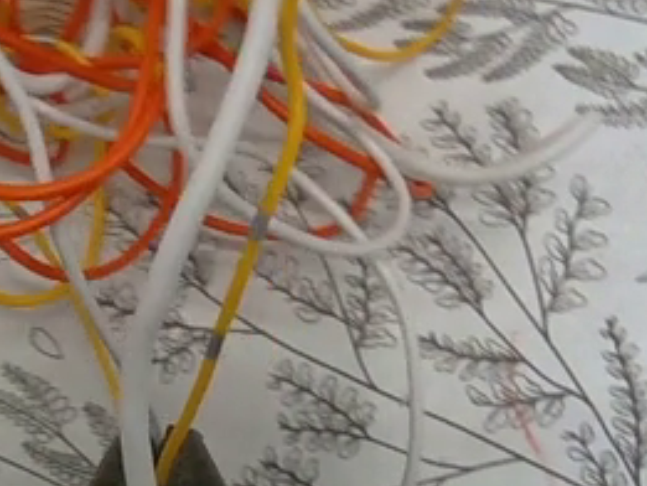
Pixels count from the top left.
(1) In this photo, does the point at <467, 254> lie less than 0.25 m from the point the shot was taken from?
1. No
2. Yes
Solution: 2
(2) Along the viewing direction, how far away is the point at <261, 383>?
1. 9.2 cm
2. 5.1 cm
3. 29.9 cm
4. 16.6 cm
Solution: 4
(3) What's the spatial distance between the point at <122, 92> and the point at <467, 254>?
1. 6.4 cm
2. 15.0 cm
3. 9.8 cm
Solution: 1
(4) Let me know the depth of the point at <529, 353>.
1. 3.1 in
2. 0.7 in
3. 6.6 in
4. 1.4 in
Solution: 3
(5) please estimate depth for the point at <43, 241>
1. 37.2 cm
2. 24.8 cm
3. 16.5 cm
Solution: 3
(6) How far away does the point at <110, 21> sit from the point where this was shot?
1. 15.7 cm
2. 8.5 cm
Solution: 1
